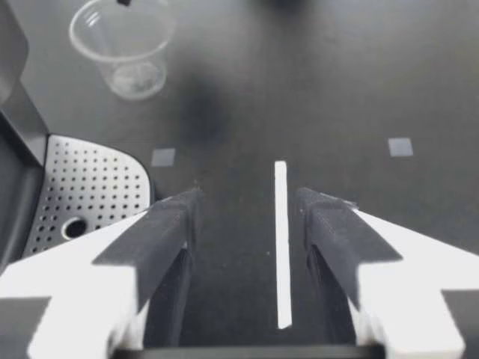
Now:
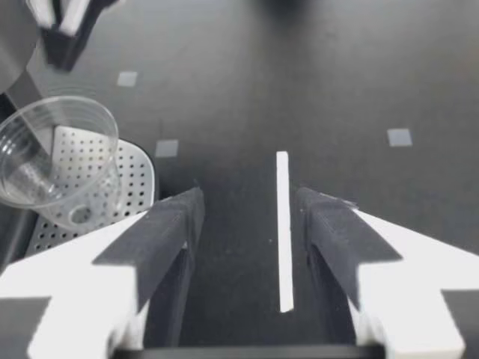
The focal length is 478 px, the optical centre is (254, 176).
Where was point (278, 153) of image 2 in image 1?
[276, 163]
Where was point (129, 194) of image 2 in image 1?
[124, 206]
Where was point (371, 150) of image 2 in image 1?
[371, 159]
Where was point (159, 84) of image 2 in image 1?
[154, 91]
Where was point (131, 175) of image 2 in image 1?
[126, 187]
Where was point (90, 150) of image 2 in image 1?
[85, 161]
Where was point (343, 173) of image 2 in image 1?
[343, 182]
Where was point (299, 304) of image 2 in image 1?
[297, 319]
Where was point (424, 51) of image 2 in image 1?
[425, 56]
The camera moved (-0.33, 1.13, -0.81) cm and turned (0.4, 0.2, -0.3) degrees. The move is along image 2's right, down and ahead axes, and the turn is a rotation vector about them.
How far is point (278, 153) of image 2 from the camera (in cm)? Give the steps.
Match in image 1: (276, 163)
Lens distortion: small
Without the rotation = (276, 163) rotated by (-0.4, -0.2, 0.3) degrees = (274, 166)
Parallax in y = 166 - 153 = 13 px
Pixels from centre = 166 - 176 = -10 px
Depth = (focal length * move down - pixels from centre * move ahead) / parallax = (478 * 1.13 - (-10) * (-0.81)) / 13 = (540.14 - 8.1) / 13 = 532.04 / 13 = 40.9 cm
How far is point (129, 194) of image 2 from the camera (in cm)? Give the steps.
Match in image 1: (124, 206)
Lens distortion: small
Without the rotation = (124, 206) rotated by (-0.4, -0.2, 0.3) degrees = (122, 209)
Parallax in y = 209 - 194 = 15 px
Pixels from centre = 209 - 176 = 33 px
Depth = (focal length * move down - pixels from centre * move ahead) / parallax = (478 * 1.13 - 33 * (-0.81)) / 15 = (540.14 - (-26.73)) / 15 = 566.87 / 15 = 37.8 cm
